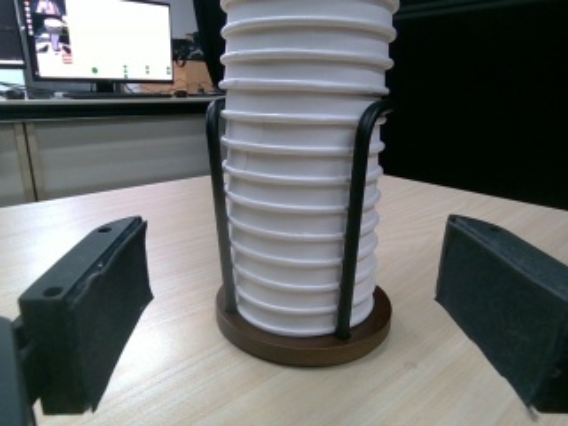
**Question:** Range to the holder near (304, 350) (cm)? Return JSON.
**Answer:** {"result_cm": 19.4}

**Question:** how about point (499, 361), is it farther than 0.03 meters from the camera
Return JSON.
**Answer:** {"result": true}

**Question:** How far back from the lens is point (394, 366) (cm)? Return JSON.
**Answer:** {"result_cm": 20.4}

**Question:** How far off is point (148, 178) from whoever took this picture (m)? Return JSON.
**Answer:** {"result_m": 1.562}

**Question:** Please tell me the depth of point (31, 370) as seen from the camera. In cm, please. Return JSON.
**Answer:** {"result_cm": 6.2}

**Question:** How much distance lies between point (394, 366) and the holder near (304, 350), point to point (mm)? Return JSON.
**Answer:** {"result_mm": 49}

